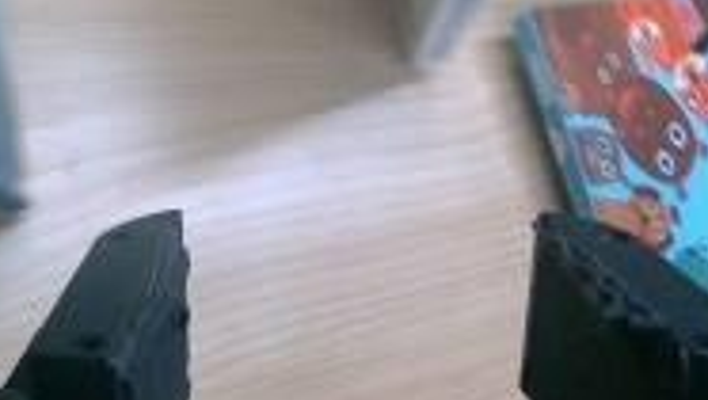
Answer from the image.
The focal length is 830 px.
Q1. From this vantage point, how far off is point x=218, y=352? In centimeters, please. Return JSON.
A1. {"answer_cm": 24.8}

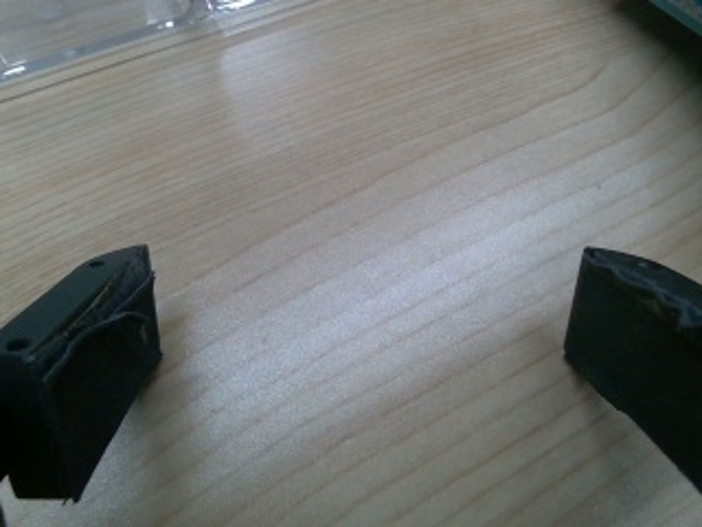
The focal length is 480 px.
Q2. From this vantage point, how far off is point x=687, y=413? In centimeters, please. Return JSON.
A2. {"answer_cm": 6.8}

